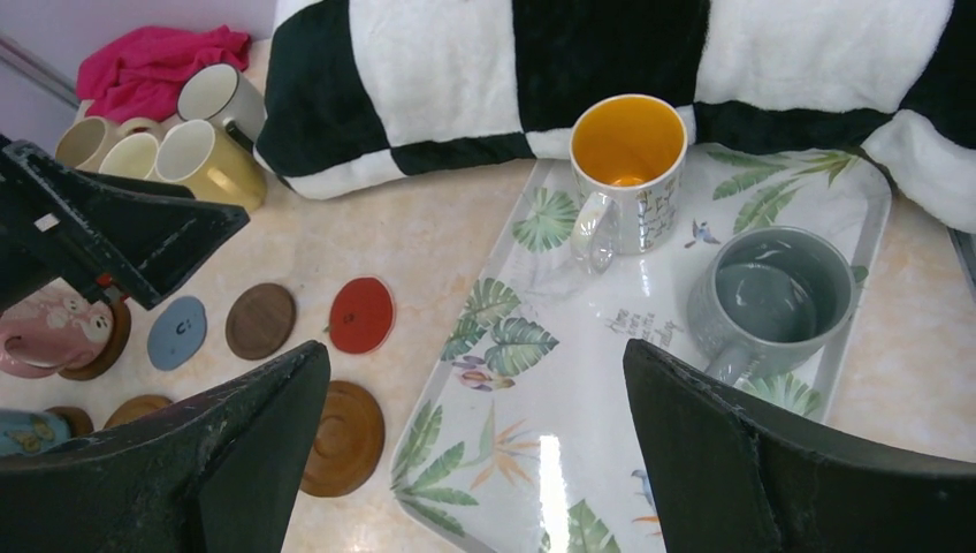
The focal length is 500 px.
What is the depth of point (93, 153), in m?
0.611
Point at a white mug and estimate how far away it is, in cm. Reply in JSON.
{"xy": [221, 98], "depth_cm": 57.5}
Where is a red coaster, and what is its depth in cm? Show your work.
Pixel: (360, 316)
Edge pixels: (355, 353), (368, 276)
Apparent size = √((368 - 355)² + (353 - 276)²) = 78 px
Real size ≈ 8.3 cm
Depth = focal length × real size / apparent size = 500 × 8.3 / 78 = 53.2 cm
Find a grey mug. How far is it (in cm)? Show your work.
Pixel: (770, 300)
Edge pixels: (755, 229), (786, 371)
Apparent size = √((786 - 755)² + (371 - 229)²) = 145 px
Real size ≈ 10.7 cm
Depth = focal length × real size / apparent size = 500 × 10.7 / 145 = 36.9 cm
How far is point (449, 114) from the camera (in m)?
0.465
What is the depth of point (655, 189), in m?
0.362
